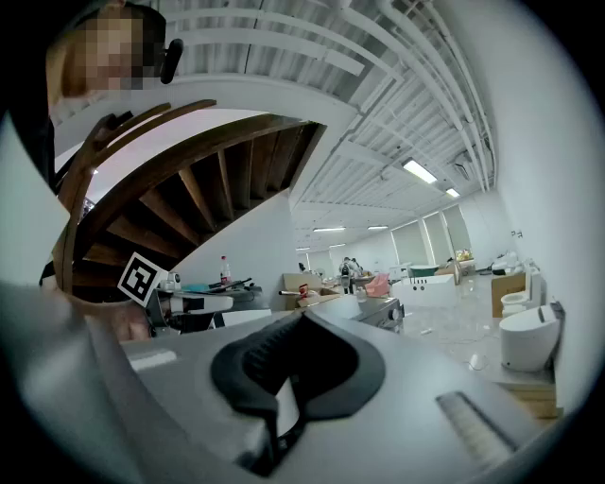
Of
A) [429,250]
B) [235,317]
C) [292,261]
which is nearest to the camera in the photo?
[235,317]

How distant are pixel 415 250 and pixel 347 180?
15.299 feet

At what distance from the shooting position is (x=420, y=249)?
475.2cm

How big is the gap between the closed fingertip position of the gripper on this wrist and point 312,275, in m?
2.14

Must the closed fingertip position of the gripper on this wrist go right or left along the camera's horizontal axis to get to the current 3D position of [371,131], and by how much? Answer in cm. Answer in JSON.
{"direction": "right", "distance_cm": 88.7}

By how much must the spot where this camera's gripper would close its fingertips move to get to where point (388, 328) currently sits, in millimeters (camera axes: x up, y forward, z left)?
(-440, 556, -495)

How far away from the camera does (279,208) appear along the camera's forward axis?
226.2 centimetres

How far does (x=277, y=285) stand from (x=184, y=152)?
1834 mm

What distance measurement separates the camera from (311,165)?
5.610 ft

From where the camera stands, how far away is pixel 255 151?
3.929 ft

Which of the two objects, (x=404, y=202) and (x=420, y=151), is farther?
(x=404, y=202)

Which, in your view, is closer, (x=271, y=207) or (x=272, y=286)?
(x=272, y=286)

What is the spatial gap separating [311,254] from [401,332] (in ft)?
17.41

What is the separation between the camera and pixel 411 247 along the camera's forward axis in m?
5.05

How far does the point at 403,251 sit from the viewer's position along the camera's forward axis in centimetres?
533.1

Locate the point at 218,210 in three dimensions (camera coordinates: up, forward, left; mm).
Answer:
(372, 1534, 999)

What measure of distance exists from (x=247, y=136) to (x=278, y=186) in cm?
129.8

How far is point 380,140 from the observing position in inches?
63.59

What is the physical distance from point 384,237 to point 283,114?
20.268ft

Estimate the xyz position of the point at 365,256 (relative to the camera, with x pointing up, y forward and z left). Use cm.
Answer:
(-70.0, 629.1, -290.1)

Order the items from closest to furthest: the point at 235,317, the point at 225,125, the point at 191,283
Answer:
the point at 235,317 → the point at 225,125 → the point at 191,283

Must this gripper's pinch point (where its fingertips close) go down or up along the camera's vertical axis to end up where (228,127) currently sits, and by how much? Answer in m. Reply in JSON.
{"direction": "up", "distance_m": 0.845}

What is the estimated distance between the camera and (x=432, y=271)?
3885 mm

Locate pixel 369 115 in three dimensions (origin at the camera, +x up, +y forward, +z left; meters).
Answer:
(1.116, 0.950, -0.587)

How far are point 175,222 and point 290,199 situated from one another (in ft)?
6.08

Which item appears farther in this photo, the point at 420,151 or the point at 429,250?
the point at 429,250

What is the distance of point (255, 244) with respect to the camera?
1976 millimetres
